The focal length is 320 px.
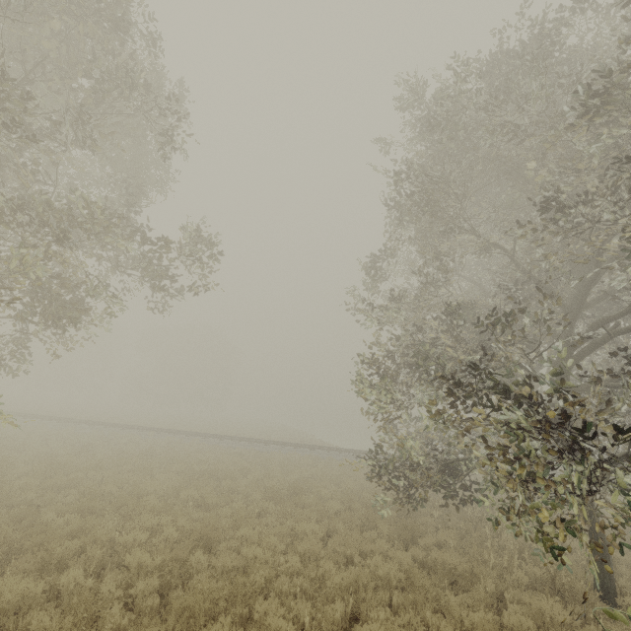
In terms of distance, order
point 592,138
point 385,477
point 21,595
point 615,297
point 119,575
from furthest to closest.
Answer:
point 385,477, point 615,297, point 592,138, point 119,575, point 21,595

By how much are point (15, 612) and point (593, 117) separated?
12.8 metres

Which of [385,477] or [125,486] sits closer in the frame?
[125,486]

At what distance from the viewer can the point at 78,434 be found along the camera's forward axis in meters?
21.6

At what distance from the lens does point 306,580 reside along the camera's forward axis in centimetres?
669

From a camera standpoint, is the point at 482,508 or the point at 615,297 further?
the point at 482,508

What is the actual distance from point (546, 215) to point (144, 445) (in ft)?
78.6

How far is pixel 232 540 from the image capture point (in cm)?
785

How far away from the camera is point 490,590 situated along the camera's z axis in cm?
711

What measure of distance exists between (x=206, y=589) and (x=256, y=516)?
5.61m

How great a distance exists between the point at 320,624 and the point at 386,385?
17.2 ft

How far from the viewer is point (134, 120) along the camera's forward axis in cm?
1372

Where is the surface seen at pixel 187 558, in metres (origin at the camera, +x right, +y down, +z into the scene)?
(-2.90, 5.52, 7.16)

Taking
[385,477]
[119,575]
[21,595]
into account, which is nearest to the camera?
[21,595]

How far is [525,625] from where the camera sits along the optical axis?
19.0 feet

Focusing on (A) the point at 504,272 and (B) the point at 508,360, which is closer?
(B) the point at 508,360

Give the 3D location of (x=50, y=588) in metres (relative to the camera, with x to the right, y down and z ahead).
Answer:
(-4.77, 4.91, 5.69)

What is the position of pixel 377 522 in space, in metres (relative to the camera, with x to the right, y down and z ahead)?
(2.03, 6.81, 10.41)

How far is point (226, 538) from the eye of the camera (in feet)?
27.8

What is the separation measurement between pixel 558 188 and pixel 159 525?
11792 millimetres

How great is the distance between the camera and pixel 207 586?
18.0 ft

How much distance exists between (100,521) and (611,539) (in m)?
9.82
